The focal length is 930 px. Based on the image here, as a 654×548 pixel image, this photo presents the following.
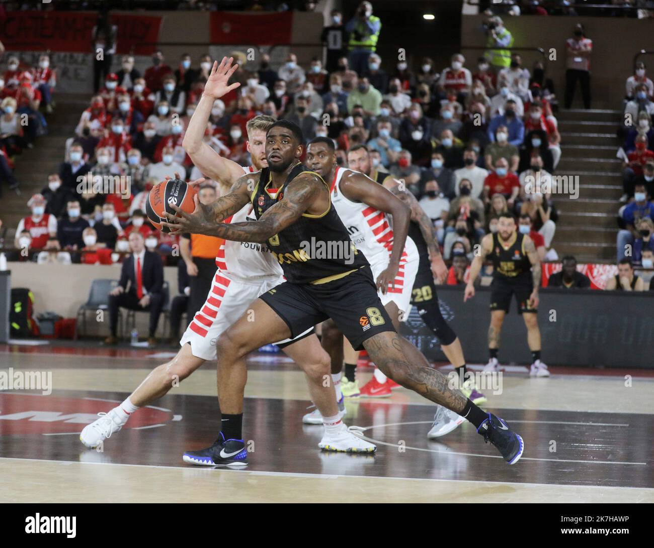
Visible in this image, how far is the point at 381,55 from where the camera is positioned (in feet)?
70.7

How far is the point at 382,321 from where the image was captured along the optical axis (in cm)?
535

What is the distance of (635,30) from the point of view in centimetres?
1886

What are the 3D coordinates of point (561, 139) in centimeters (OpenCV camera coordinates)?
(449, -259, 1775)

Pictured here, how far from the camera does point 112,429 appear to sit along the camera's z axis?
5758 mm

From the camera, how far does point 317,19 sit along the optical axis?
20.0 metres

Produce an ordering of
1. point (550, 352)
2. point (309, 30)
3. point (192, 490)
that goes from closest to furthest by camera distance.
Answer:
point (192, 490)
point (550, 352)
point (309, 30)

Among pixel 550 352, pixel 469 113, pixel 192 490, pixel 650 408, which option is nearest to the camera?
pixel 192 490

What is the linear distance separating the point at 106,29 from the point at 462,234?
10.8 metres

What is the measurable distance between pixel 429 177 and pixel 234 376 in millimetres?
9880

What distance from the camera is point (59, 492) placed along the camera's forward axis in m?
4.55

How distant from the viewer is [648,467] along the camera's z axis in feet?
18.3

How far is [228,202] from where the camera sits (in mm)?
5414

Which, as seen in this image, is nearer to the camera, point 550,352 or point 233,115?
point 550,352

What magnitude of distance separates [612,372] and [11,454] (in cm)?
801

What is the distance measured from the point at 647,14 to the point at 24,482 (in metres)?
17.5

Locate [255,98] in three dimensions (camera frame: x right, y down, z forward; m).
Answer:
(-1.34, -3.27, 17.25)

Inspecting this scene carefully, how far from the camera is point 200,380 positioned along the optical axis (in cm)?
951

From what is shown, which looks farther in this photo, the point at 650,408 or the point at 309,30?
the point at 309,30

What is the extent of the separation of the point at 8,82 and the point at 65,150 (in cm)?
172

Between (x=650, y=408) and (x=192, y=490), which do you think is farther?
(x=650, y=408)

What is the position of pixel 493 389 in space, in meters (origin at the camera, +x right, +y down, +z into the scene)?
(1.68, 1.17, 9.34)

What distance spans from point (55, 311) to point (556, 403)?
27.1ft
